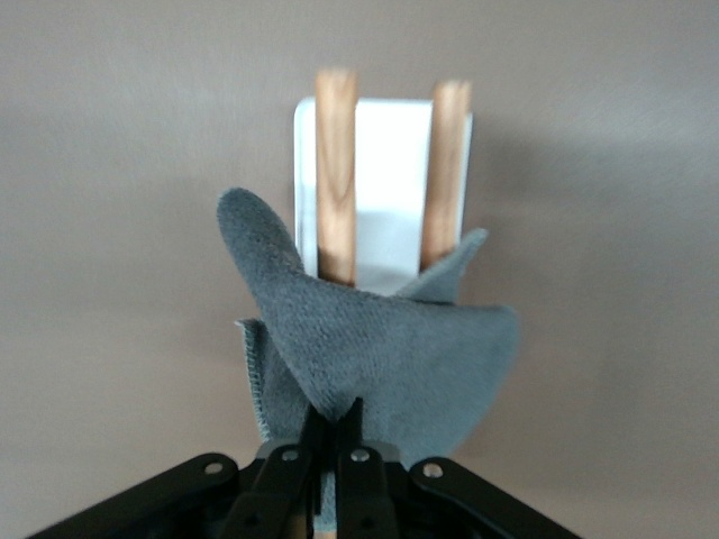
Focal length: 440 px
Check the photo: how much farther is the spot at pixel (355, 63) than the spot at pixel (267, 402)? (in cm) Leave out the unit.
9.6

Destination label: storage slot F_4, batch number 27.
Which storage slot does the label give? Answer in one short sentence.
The label gives storage slot F_4.

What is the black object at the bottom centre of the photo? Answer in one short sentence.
It is a black gripper with metal screws.

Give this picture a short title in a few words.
Grey cloth and wooden bars

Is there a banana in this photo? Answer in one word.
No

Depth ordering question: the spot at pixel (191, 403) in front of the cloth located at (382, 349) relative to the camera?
No

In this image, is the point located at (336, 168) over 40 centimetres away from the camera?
No

